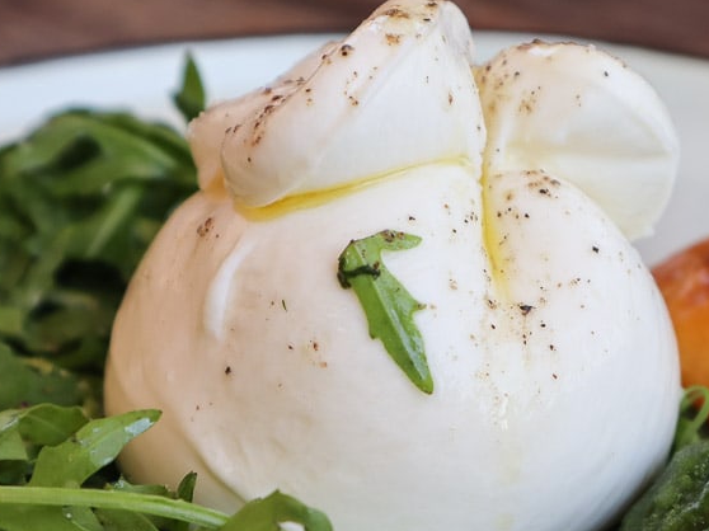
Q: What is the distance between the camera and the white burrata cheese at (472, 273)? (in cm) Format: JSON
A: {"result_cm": 26.8}
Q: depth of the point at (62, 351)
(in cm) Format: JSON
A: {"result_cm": 32.9}
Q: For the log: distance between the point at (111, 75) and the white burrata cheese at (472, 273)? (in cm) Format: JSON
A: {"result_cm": 17.0}
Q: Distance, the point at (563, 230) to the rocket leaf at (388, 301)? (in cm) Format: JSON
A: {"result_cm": 3.1}
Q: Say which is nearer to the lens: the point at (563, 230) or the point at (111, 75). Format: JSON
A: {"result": "point at (563, 230)"}
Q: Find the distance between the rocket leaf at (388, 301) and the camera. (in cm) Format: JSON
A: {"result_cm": 26.0}
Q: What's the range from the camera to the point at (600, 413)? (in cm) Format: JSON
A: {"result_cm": 27.4}
